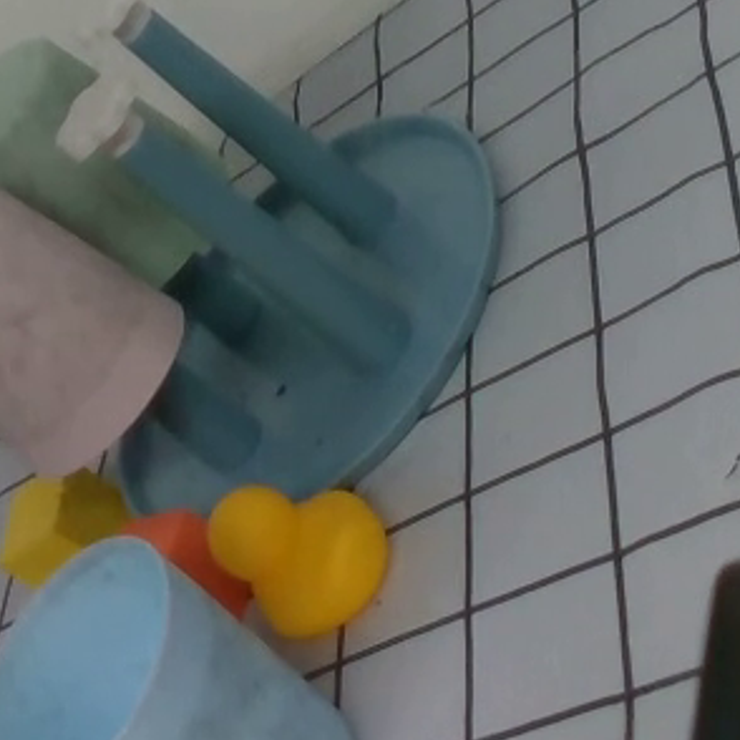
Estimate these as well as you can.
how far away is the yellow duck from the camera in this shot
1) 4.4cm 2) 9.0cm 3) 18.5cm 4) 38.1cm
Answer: 4
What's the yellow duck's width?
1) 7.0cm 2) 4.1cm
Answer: 2
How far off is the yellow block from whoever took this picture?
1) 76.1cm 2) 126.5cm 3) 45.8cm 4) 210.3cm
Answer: 3
